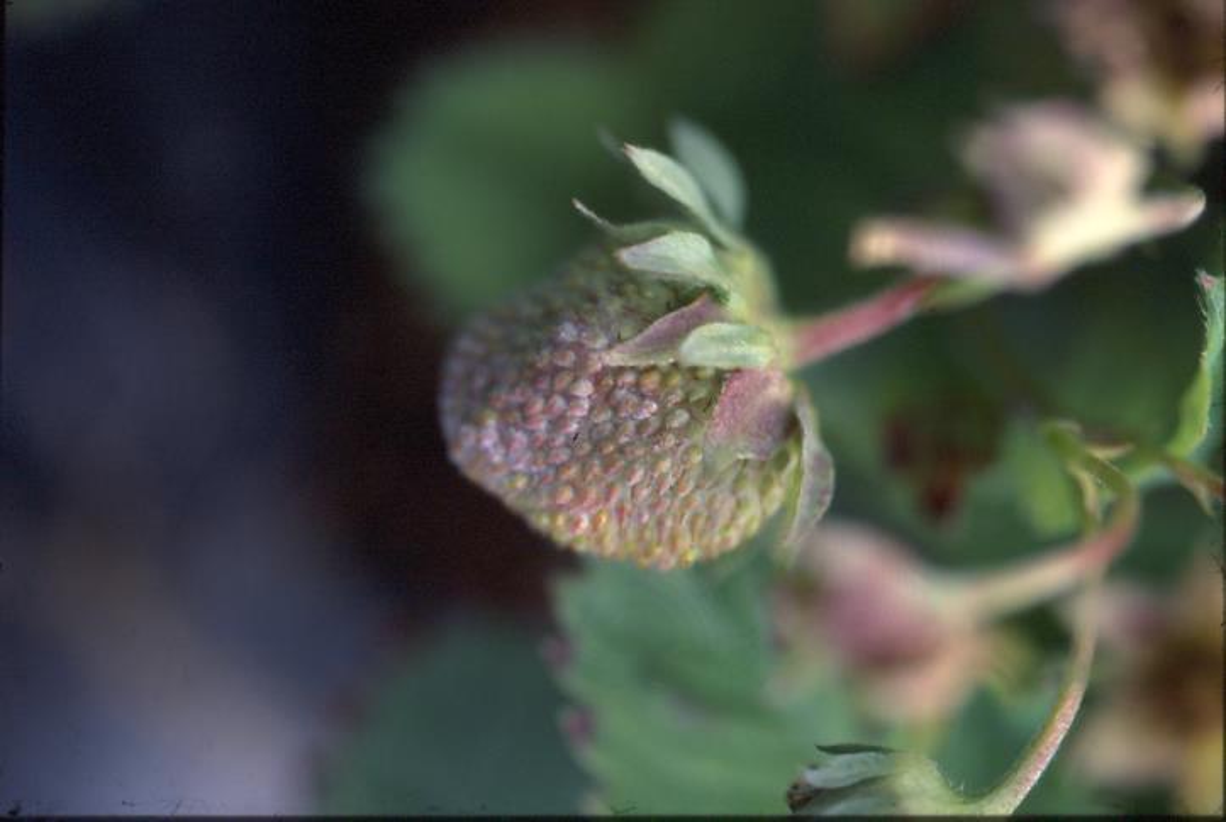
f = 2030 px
Q1. how far away is the unripe strawberry from the camera in this shot
A1. 0.11 m

Q2. the depth at the reddish stem at (858, 321)?
A2. 0.12 m

Q3. Taking depth into account, what's the distance between the reddish stem at (858, 321) and the small green leaflet at (679, 260)?
A3. 0.02 m

Q4. What is the distance between the green sepal at (809, 477) and the unripe strawberry at (638, 397), measured point to point?
A4. 0.01 m

Q5. Find the depth of the green sepal at (809, 477).
A5. 0.11 m

